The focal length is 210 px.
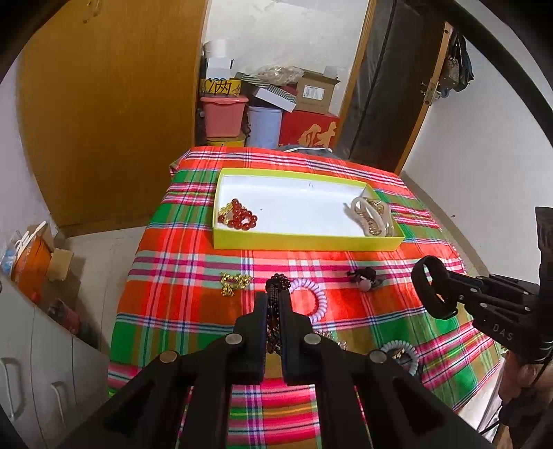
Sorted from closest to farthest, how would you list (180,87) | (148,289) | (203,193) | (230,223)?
1. (148,289)
2. (230,223)
3. (203,193)
4. (180,87)

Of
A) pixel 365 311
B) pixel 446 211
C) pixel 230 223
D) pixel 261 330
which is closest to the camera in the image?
pixel 261 330

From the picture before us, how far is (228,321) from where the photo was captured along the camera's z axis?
0.195 meters

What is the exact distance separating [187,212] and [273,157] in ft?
0.853

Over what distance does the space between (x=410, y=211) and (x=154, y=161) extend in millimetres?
852

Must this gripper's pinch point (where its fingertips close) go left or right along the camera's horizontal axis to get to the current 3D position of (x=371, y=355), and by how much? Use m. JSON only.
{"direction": "right", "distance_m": 0.034}

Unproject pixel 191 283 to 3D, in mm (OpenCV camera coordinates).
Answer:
(-90, 46, 216)

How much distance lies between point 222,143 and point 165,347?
96.8 cm

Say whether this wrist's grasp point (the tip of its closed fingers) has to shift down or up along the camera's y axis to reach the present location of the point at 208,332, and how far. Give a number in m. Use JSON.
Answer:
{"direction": "down", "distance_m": 0.053}

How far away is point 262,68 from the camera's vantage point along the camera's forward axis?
2.589 ft

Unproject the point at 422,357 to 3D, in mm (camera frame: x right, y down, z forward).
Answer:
(184, 145, 185)

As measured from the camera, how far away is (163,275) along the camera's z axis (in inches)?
8.44

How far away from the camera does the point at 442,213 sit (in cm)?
147.2

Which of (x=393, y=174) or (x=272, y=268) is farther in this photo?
(x=393, y=174)

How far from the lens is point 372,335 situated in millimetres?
205

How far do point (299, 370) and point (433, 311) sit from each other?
15.0 cm

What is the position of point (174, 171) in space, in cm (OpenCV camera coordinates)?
(-26.9, -18.7, 50.5)

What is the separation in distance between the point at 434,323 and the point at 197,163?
506mm

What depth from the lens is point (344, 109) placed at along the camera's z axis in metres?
1.238

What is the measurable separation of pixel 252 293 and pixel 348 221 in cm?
20.5

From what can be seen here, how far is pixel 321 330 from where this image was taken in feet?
0.669

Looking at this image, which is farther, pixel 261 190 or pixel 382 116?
pixel 382 116

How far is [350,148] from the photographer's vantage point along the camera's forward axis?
183.1 centimetres

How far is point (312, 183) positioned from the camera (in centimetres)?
37.4

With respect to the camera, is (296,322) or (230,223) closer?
(296,322)

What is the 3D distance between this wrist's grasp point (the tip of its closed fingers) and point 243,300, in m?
0.095

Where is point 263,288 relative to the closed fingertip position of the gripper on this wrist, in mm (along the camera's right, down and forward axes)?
(-11, 18, 99)
